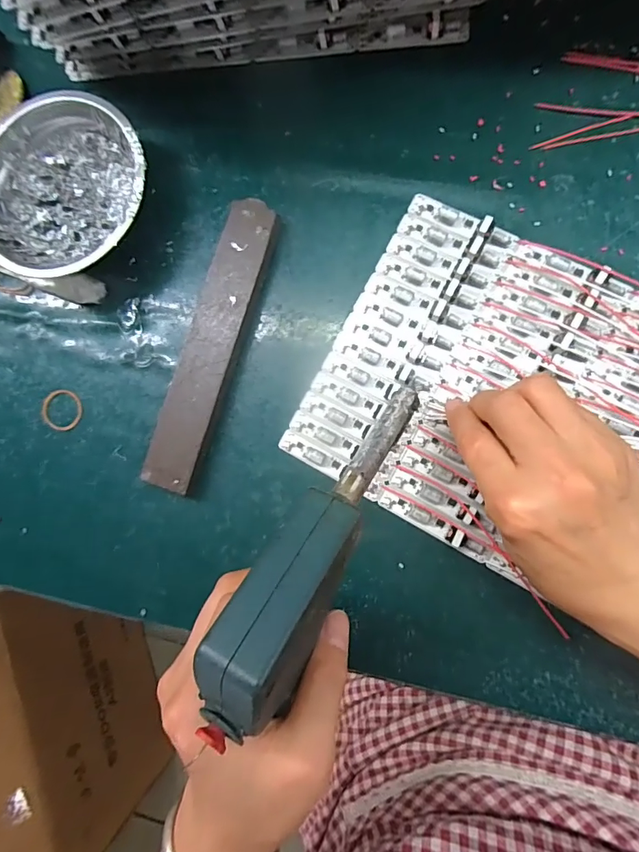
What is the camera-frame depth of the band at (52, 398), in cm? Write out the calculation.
Opposite edges: (61, 389), (61, 432)
Physical size across the view ≈ 3.2 cm
Size in the image = 432 - 389 = 43 px
Focal length ≈ 450 px
Distance = focal length * physical size / size in the image = 450 * 3.2 / 43 = 33.5 cm
